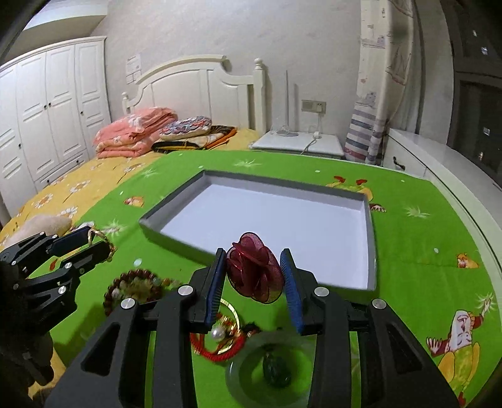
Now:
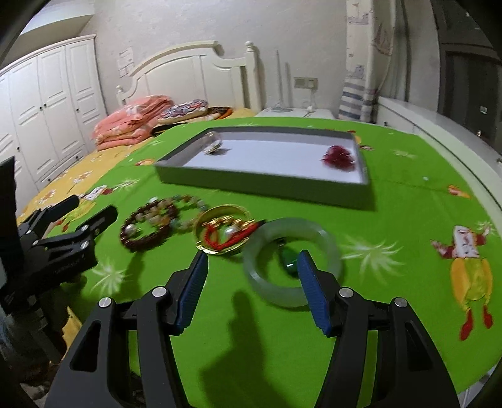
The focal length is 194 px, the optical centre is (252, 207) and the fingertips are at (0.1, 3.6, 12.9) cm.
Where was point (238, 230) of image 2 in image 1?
[225, 334]
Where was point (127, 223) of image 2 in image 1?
[112, 287]
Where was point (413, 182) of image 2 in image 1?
[423, 258]
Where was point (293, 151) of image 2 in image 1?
[295, 215]
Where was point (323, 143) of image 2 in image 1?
[331, 203]
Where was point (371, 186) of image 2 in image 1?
[377, 271]
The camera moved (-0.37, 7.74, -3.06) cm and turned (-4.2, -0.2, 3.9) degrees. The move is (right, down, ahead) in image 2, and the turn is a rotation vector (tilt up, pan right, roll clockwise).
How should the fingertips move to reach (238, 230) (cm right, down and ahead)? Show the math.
Match in image 1: (225, 334)
Lens distortion: too large to triangulate
Estimated depth: about 17.9 cm
Right of the camera = (x - centre x) * depth / focal length = (238 - 252) * 17.9 / 194 = -1.3 cm
Down from the camera = (y - centre y) * depth / focal length = (230 - 207) * 17.9 / 194 = 2.1 cm
From the fingertips = (right, down, depth) - fingertips = (-1.3, 2.1, 17.9) - (0.1, 3.6, 12.9) = (-1.4, -1.5, 5.0) cm
Between the fingers? no
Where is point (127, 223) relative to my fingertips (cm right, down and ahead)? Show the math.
Match in image 1: (112, 287)
Lens distortion: too large to triangulate
Estimated depth: about 20.7 cm
Right of the camera: about -15.8 cm
Down from the camera: about 2.0 cm
From the fingertips = (right, down, depth) - fingertips = (-15.8, 2.0, 20.7) - (0.1, 3.6, 12.9) = (-15.9, -1.6, 7.8) cm
Between the fingers? no
